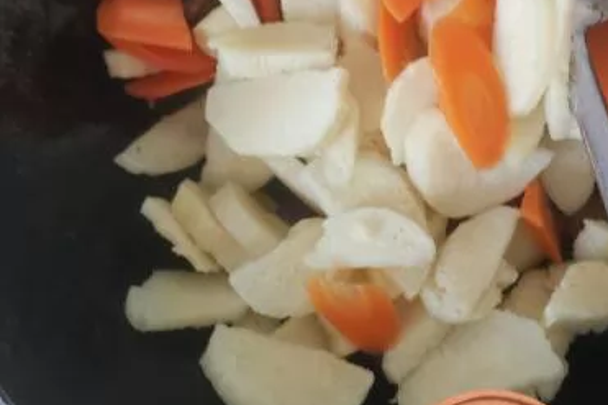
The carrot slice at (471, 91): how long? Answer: approx. 5.1 centimeters
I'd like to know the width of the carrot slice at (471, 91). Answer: approx. 2.2 centimeters
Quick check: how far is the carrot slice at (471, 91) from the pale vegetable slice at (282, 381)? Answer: approx. 11.0 centimeters
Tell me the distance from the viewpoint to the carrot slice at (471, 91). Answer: approx. 59.8 centimeters
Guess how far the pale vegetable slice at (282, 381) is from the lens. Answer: approx. 56.9 centimeters
